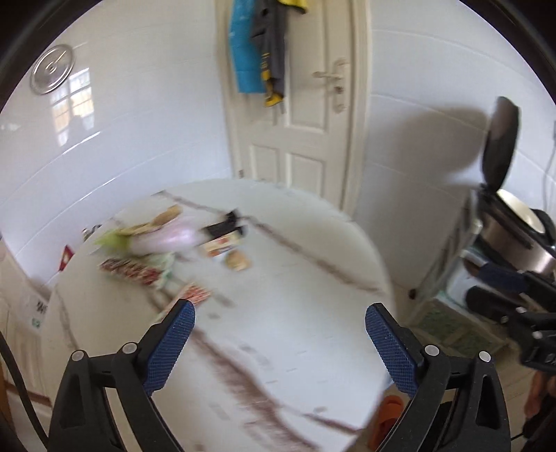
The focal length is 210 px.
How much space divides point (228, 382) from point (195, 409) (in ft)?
0.14

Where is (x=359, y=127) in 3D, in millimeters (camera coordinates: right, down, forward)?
(326, -453, 763)

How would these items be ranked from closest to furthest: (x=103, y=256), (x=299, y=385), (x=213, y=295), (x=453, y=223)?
(x=299, y=385) → (x=213, y=295) → (x=103, y=256) → (x=453, y=223)

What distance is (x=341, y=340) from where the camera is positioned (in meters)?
0.19

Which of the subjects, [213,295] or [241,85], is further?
[241,85]

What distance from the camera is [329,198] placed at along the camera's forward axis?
109.4 centimetres

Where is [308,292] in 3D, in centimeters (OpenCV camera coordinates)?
(3.2, 5.6, 23.1)

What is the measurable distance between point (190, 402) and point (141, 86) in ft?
4.39

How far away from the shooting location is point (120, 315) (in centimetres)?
20.8

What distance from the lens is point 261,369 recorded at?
0.561 feet

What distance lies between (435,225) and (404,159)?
0.30m

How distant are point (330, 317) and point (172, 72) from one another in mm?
1396

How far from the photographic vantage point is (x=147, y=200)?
0.42 meters

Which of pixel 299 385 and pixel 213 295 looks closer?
pixel 299 385

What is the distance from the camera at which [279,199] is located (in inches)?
15.15

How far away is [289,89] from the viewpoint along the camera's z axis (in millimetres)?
882

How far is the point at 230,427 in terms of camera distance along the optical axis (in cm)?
13.0

